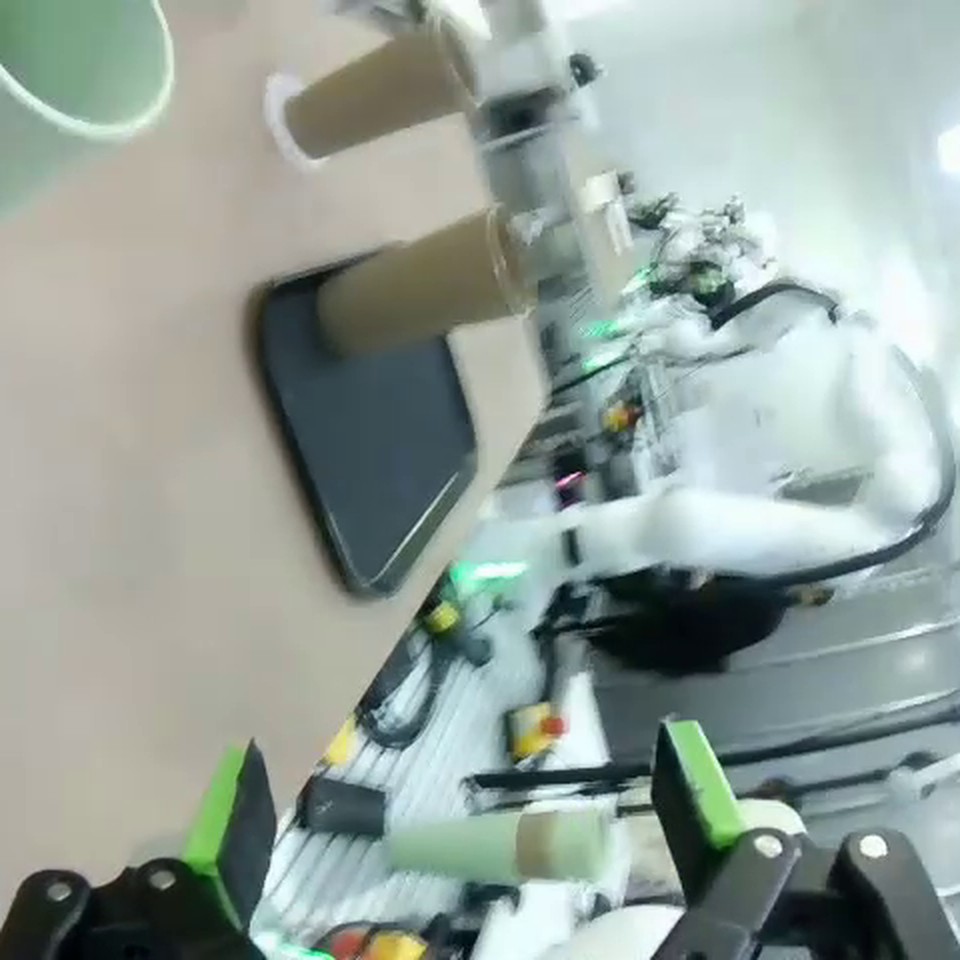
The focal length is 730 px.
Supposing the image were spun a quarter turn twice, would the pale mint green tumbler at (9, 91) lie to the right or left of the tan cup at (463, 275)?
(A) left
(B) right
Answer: B
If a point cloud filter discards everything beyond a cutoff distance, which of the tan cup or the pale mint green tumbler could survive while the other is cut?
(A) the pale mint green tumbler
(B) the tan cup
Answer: A
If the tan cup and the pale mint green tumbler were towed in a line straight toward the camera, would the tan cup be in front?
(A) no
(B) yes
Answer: A
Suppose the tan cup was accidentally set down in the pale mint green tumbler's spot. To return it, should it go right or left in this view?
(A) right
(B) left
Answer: A
